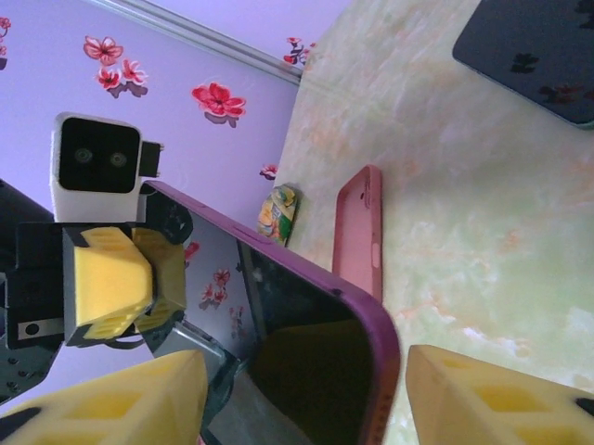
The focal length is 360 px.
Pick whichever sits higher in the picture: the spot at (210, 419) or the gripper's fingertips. the gripper's fingertips
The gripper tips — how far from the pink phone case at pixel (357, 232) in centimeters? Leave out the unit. 27.6
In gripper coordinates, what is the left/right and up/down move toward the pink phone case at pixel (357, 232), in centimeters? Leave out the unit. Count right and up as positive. [5.6, -8.8]
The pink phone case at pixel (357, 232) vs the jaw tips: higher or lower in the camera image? higher
